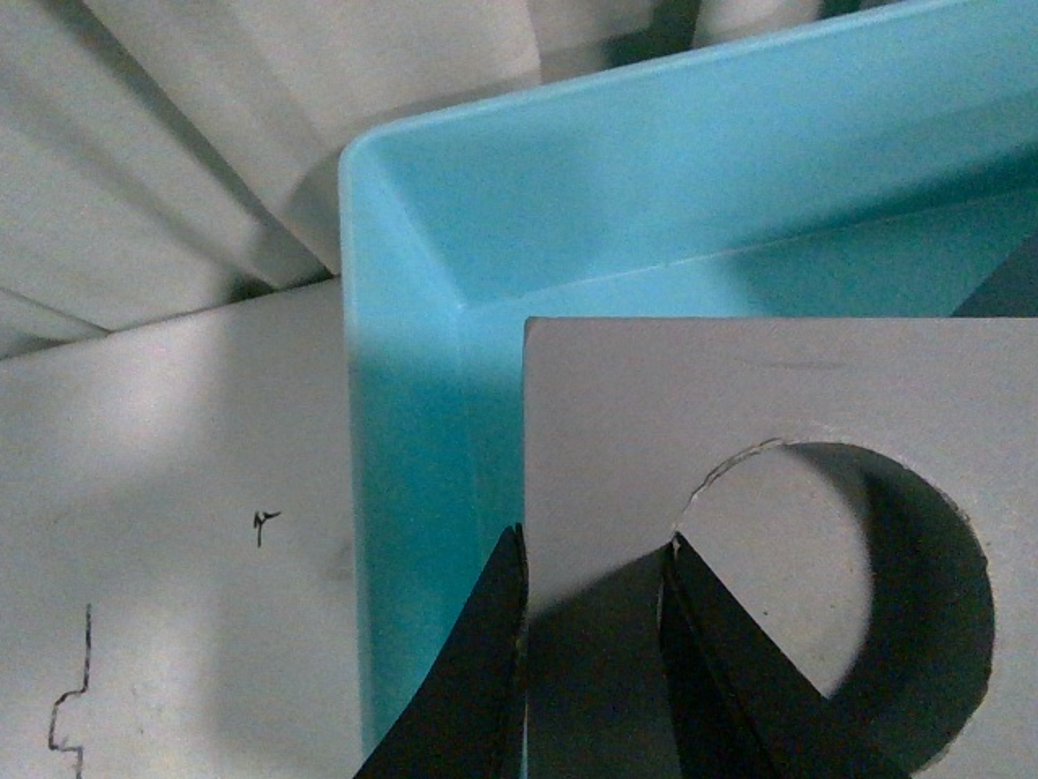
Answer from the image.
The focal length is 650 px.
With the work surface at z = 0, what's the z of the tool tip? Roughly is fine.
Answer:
About 152 millimeters
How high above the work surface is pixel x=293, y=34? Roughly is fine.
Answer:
About 142 millimeters
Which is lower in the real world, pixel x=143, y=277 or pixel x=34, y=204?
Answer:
Pixel x=143, y=277
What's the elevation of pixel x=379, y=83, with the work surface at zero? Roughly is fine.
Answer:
About 117 millimeters
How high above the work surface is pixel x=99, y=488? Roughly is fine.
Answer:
About 0 millimeters
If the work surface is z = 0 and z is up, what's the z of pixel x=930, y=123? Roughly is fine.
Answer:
About 57 millimeters
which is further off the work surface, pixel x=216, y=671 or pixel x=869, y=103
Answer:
Pixel x=869, y=103
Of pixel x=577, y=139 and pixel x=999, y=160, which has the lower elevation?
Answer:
Pixel x=999, y=160
